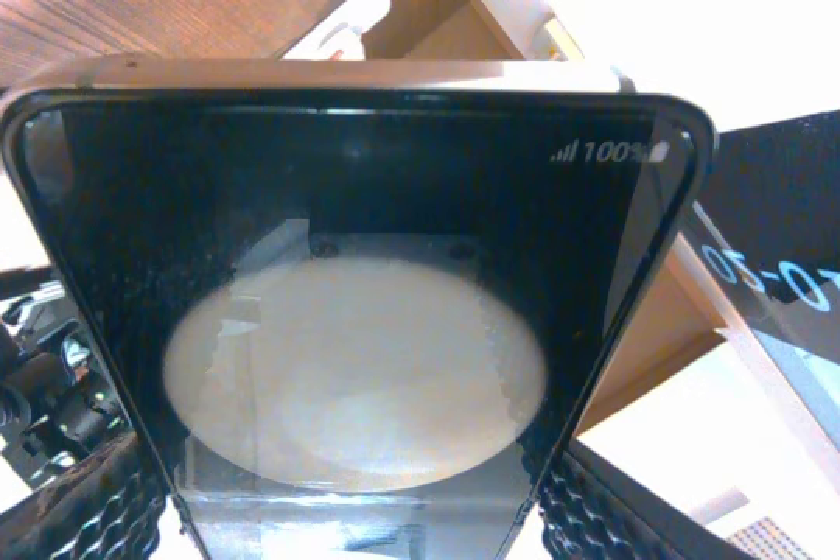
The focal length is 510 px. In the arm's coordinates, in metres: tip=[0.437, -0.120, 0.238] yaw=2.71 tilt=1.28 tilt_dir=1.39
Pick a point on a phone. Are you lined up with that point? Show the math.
Phone: at (355, 238)
Going straight down, the gripper lands at: (356, 459)
Offset right in the image ≈ 0.027 m
Offset up in the image ≈ 0.030 m
Image right, in the arm's axes = (cos(yaw), sin(yaw)) = (cos(2.71), sin(2.71)) = (-0.908, 0.418)
Image up, in the arm's axes = (-sin(yaw), cos(yaw)) = (-0.418, -0.908)
Move = offset right · image right + offset up · image up = 0.027 · (-0.908, 0.418) + 0.030 · (-0.418, -0.908) = (-0.037, -0.016) m
Target = tip + move = (0.437, -0.120) + (-0.037, -0.016) = (0.400, -0.136) m
Distance to move = √((-0.037)² + (-0.016)²) = 0.040 m
Lined up (within 0.02 m)? 0.040 ≥ 0.02, so no
